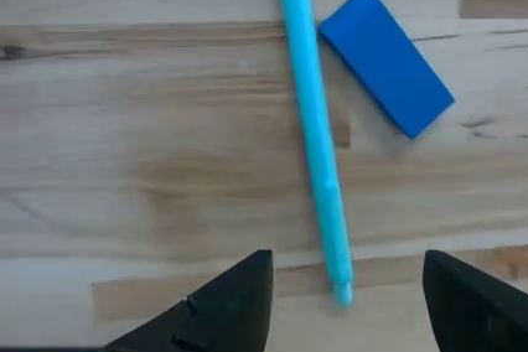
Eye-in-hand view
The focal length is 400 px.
**Question:** If the photo were mistakenly rotated 180 degrees and then flipped left-to-right, which side of centre would the blue eraser at [387, 62] be on, right or left?
[A] right
[B] left
**Answer:** A

**Question:** If a scanner read this picture from top to bottom, which of the light-blue pen at [316, 141] or the blue eraser at [387, 62] would get scanned last?
[A] the light-blue pen
[B] the blue eraser
**Answer:** A

